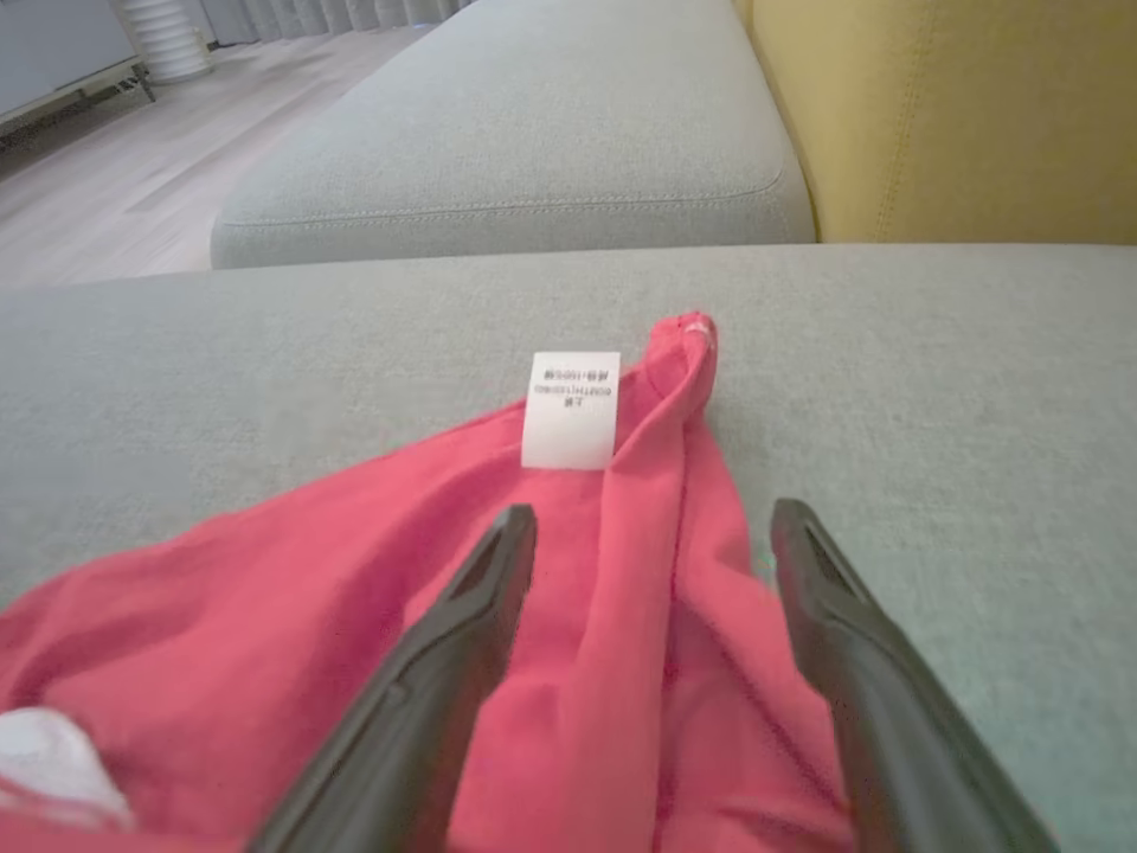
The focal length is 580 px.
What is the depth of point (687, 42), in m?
0.748
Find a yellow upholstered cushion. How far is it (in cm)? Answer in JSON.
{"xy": [1047, 107], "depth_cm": 35.2}
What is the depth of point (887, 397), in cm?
21.6
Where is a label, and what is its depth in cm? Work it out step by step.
Location: (572, 409)
Edge pixels: (566, 469), (576, 352)
Apparent size = √((576 − 566)² + (469 − 352)²) = 117 px
Physical size ≈ 3.3 cm
Distance from the camera = focal length × physical size / apparent size = 580 × 3.3 / 117 = 16.4 cm
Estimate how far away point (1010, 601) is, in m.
0.158
